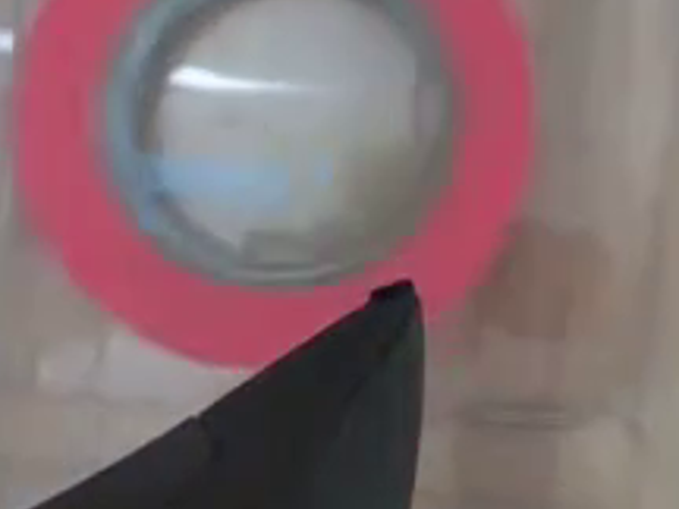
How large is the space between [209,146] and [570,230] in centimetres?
9.6

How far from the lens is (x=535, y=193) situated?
0.27 m

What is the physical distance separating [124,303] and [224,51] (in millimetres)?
69

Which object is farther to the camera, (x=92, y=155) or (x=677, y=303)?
(x=677, y=303)

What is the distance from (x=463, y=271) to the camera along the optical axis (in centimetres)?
24.2

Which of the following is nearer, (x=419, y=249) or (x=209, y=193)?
(x=419, y=249)

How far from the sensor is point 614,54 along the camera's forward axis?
0.868ft

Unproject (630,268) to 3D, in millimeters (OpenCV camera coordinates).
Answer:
(78, 4, 268)

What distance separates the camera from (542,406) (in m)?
0.27

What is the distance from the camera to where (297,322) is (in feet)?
0.80

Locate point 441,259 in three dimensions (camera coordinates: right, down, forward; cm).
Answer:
(2.5, 0.1, 24.2)

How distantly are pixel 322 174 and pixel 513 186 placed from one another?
0.05 meters

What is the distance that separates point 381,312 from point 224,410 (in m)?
0.02

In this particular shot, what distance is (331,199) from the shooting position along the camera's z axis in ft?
0.89

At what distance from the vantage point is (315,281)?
244mm

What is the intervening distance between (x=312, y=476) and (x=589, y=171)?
212mm

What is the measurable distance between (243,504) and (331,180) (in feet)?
0.68

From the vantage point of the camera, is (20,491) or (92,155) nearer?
(92,155)

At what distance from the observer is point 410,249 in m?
0.24

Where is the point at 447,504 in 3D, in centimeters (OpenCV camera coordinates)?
(2.9, 6.5, 27.4)

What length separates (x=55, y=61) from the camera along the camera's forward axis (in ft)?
0.81
